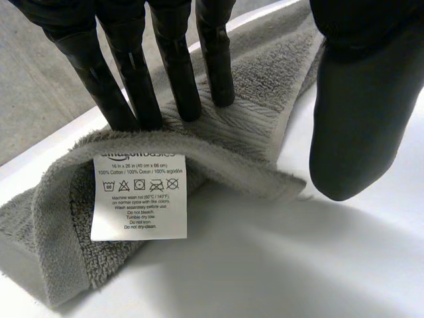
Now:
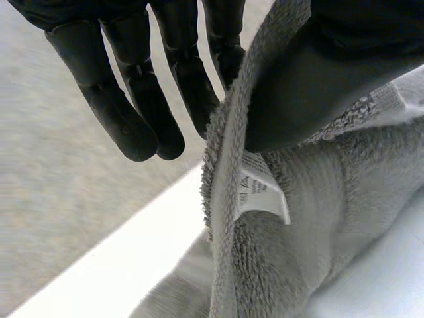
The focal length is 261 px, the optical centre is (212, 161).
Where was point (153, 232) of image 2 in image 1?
[34, 162]
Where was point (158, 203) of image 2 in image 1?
[51, 138]
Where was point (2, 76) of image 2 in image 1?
out of view
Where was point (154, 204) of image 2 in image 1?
[46, 139]
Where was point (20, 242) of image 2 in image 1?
out of view
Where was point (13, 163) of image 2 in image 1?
out of view
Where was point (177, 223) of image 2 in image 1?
[61, 151]
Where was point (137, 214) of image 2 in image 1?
[26, 151]
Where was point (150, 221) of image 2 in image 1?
[35, 154]
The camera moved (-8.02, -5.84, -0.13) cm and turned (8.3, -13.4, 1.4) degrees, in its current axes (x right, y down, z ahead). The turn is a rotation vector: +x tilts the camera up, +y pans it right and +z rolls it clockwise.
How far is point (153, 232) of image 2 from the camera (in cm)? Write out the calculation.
In image 1: (34, 162)
Lens distortion: small
Corrected for the turn = (34, 162) rotated by (-8.3, 13.4, -1.4) degrees = (111, 201)
Parallax in x = 111 - 153 = -42 px
Pixels from centre = 111 - 212 = -101 px
Depth = (focal length * move right - pixels from centre * move ahead) / parallax = (261 * (-8.02) - (-101) * (-0.13)) / (-42) = (-2093.22 - 13.13) / (-42) = -2106.35 / (-42) = 50.2 cm
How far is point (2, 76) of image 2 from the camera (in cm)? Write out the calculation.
In image 1: out of view, so can't triangulate
Depth by eye ~ 52.6 cm
